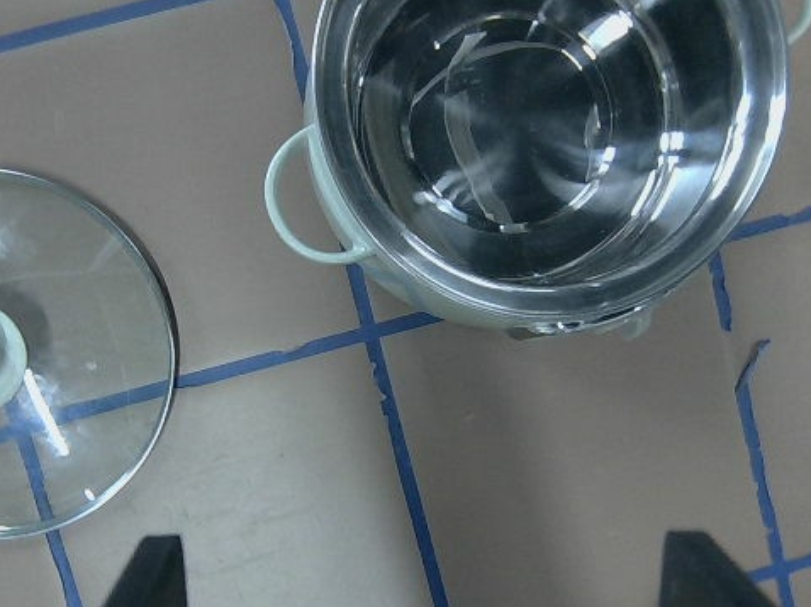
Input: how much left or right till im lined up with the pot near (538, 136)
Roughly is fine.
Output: Laterally, the pot lies away from the gripper tips by 88 millimetres to the right.
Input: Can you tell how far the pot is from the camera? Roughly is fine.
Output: The estimated depth of the pot from the camera is 493 millimetres.
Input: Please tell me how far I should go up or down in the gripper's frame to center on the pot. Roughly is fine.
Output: In the tool frame, the up-or-down offset from the tool line to the pot is 106 millimetres up.
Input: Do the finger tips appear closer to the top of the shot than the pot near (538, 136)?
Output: No.
